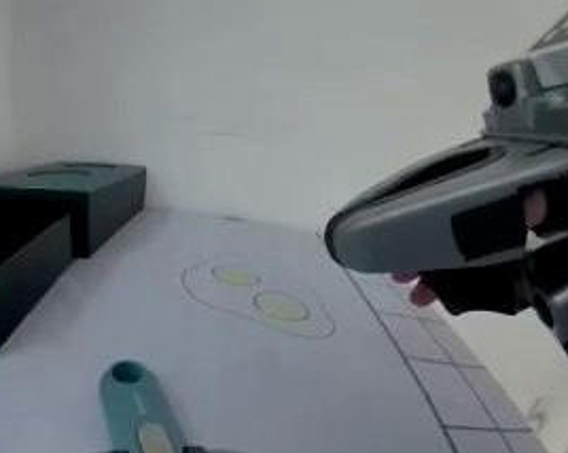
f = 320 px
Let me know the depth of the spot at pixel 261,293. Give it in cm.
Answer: approx. 28.0 centimetres
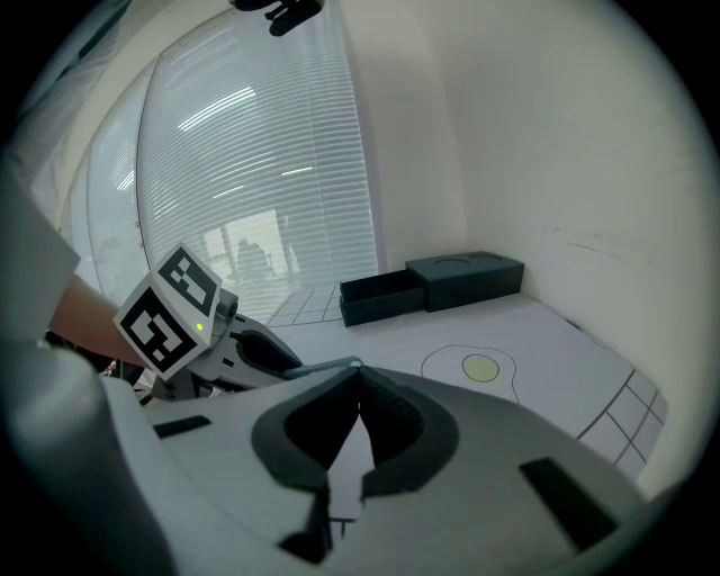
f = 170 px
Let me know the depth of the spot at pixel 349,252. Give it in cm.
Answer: approx. 53.9 centimetres
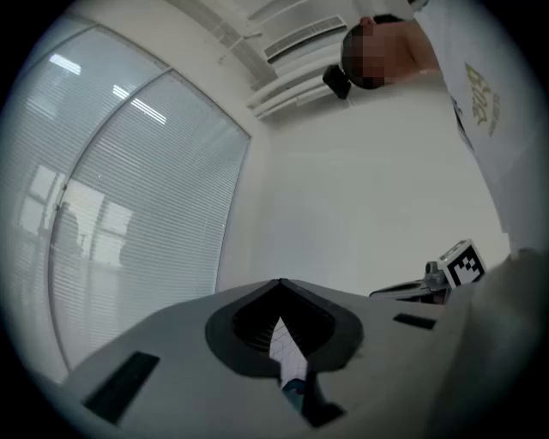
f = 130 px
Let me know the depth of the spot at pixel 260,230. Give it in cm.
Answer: approx. 117.3 centimetres
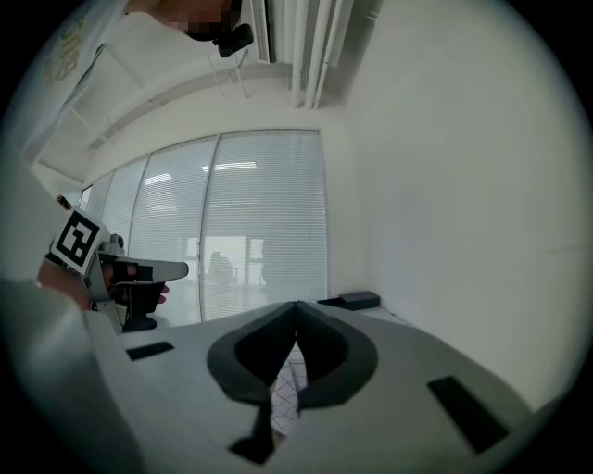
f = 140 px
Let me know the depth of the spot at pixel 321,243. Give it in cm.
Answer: approx. 109.0 centimetres
